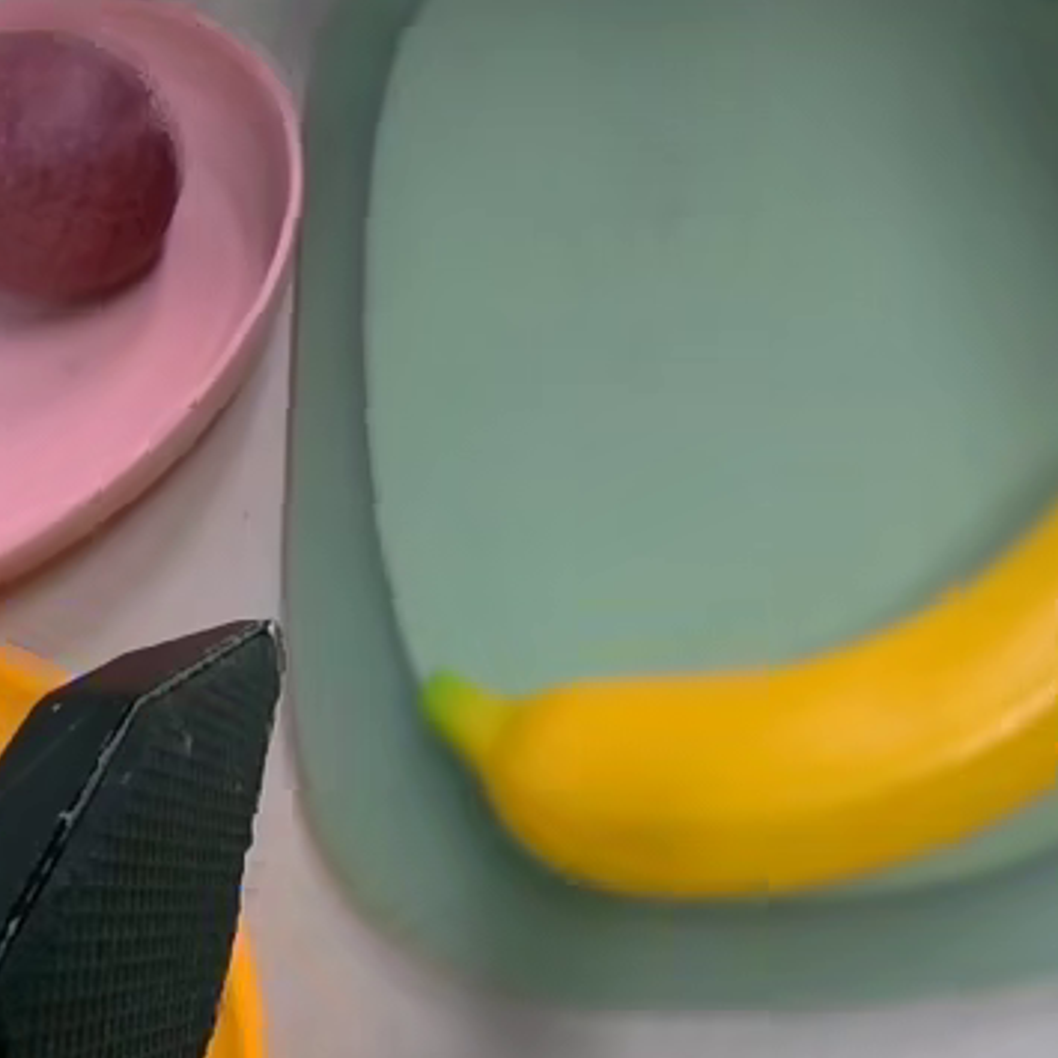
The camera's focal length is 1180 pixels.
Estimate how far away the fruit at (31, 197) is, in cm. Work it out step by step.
Actual size ≈ 5.7 cm
Endpoints: (31, 31), (31, 296)
Size in pixels = 296 − 31 = 265 px
Distance from the camera = focal length × actual size ÷ size in pixels = 1180 × 5.7 ÷ 265 = 25.4 cm
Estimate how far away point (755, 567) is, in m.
0.219
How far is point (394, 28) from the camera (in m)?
0.315
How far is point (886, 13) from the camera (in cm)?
29.0
